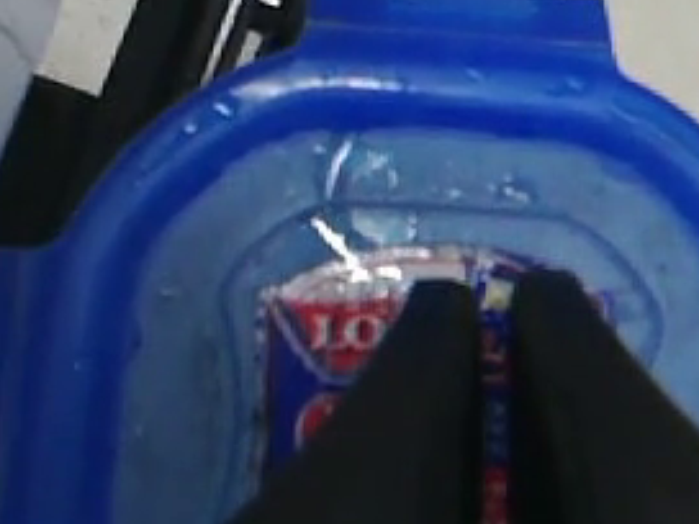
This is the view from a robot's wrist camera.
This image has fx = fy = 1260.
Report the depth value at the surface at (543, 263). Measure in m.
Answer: 0.129 m
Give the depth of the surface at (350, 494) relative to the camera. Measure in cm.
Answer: 8.1 cm
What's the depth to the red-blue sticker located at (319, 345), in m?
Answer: 0.130 m
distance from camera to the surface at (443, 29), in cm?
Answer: 13.3 cm
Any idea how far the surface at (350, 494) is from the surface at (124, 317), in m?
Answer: 0.056 m
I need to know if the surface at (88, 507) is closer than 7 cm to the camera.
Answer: no
